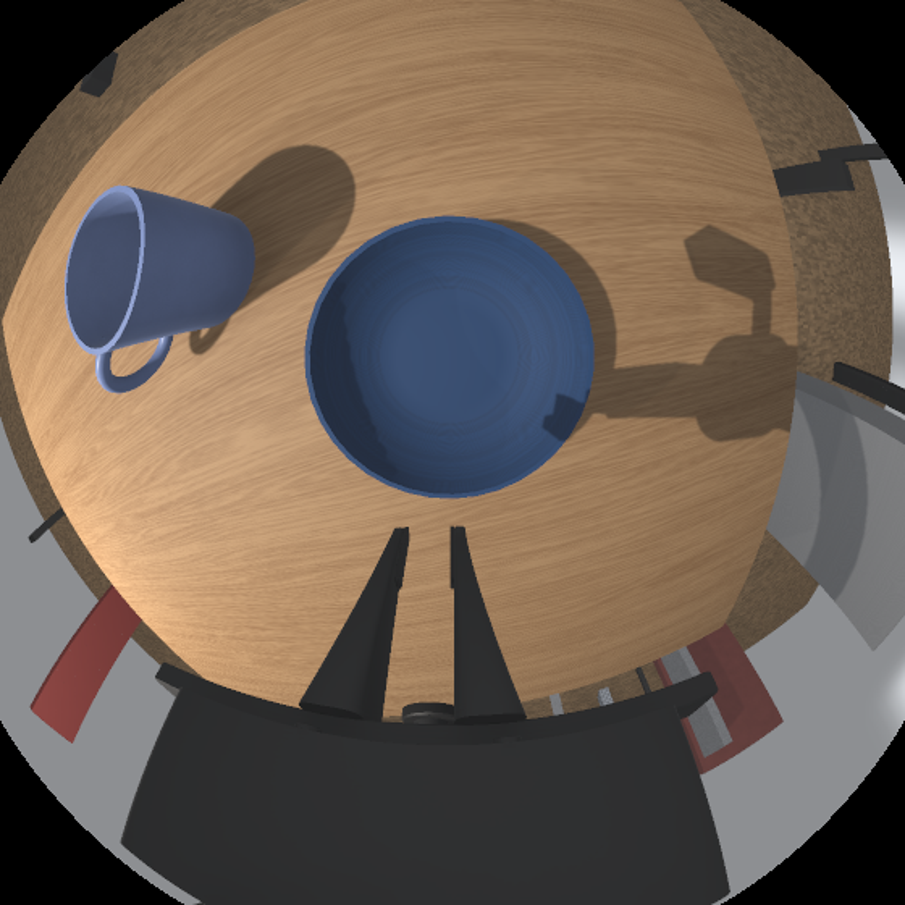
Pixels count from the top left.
What is the forward (approach-axis) distance from the jaw tips to the mug seen at (172, 278)? Round it. About 3 centimeters
Report the bowl seen at (450, 357)'s offset above or below the gripper's aim line in the gripper's frame. Round it. Up 4 centimeters
sideways + vertical offset from gripper axis to the mug seen at (172, 278)
Round it. Left 11 centimeters, then up 10 centimeters
How far ahead, along the approach direction, is the bowl seen at (450, 357) from the gripper fingers? Round it. About 10 centimeters
How much should the end effector move right or left, up or down, and forward or back to get to point (753, 359)? Round it. Right 25 centimeters, then up 6 centimeters, then forward 11 centimeters
Which way should the end effector shift to line up with point (509, 469), left or right? Right
If the end effector wanted to touch point (197, 414), how should it shift along each of its own axes? Round it. Left 18 centimeters, then up 1 centimeter, then forward 10 centimeters
